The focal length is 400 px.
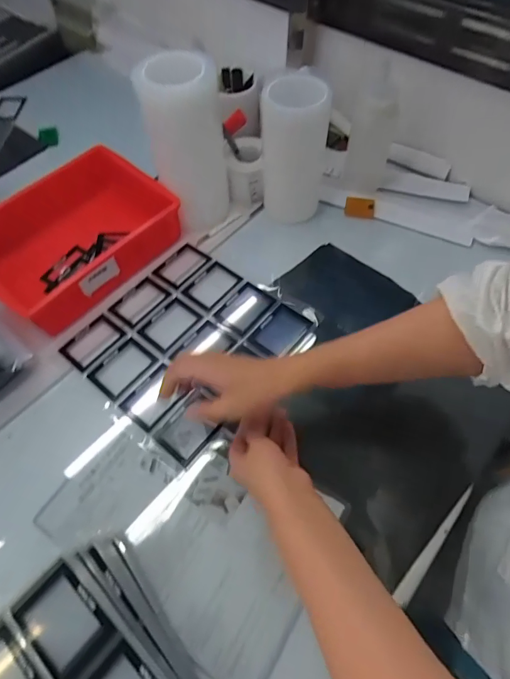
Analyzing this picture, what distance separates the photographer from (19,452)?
51.9 cm

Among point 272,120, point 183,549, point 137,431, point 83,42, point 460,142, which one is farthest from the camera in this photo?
point 83,42

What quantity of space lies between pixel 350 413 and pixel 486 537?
0.26 meters

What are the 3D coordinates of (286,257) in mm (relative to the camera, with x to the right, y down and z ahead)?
(54, -143, 698)

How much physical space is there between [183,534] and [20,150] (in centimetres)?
85.1

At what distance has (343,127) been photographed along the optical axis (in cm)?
82.8

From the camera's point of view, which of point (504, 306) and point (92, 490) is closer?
point (504, 306)

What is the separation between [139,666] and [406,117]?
82.2 centimetres

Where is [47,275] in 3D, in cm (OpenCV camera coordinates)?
(-34.1, -10.6, 65.4)

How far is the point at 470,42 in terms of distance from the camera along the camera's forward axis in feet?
1.91

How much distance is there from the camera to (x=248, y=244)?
0.68m

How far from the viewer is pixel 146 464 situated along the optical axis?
1.642ft

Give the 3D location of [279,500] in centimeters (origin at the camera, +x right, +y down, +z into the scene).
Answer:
(2.2, 14.7, 36.3)

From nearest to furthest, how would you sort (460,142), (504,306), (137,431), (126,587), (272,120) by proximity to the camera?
(504,306), (126,587), (137,431), (272,120), (460,142)

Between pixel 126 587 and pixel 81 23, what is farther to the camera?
pixel 81 23

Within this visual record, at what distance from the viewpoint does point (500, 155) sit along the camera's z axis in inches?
25.33

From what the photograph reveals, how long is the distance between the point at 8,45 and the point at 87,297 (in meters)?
1.33

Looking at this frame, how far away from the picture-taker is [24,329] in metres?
0.60

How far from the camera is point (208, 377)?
0.41m

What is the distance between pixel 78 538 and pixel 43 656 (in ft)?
0.35

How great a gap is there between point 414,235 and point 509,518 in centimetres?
45.2

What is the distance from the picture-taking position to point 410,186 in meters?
0.73
